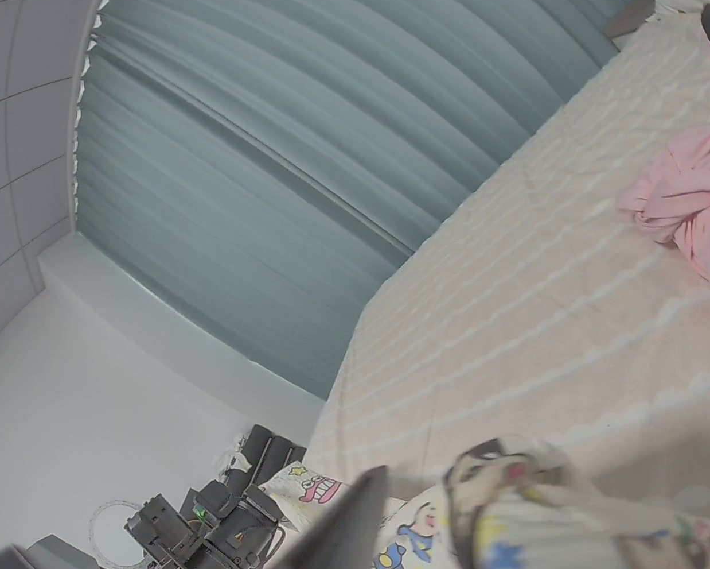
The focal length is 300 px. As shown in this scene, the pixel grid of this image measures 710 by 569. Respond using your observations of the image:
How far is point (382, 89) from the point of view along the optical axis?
1.11 metres

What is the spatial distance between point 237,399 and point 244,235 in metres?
1.29

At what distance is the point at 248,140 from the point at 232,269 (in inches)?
33.10

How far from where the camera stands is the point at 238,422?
2201 mm

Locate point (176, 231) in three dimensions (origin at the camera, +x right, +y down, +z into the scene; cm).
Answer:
(-120.8, -36.4, 189.6)

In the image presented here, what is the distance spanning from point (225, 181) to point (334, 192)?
639 millimetres

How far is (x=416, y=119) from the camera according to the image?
3.728ft

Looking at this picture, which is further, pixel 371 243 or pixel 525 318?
pixel 371 243

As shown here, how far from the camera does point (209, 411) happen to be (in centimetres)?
221.9

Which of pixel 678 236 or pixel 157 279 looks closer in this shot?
pixel 678 236

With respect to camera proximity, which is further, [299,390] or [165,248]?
[299,390]

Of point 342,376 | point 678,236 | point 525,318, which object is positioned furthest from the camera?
point 342,376

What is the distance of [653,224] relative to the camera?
186 mm

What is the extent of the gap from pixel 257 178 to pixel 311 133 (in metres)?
0.39

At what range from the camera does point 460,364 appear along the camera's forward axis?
0.44m

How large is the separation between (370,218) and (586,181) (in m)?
1.10

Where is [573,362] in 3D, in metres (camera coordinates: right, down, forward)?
(0.220, 0.077, 0.242)

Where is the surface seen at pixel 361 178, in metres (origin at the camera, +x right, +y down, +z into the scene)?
(0.021, -0.489, 1.352)

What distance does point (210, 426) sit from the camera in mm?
2211

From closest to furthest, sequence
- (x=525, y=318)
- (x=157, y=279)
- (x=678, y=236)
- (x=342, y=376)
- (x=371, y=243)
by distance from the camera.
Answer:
(x=678, y=236), (x=525, y=318), (x=342, y=376), (x=371, y=243), (x=157, y=279)

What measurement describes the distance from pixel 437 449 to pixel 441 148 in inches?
45.99

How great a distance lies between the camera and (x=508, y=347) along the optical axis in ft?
1.17

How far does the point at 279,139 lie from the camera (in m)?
1.36
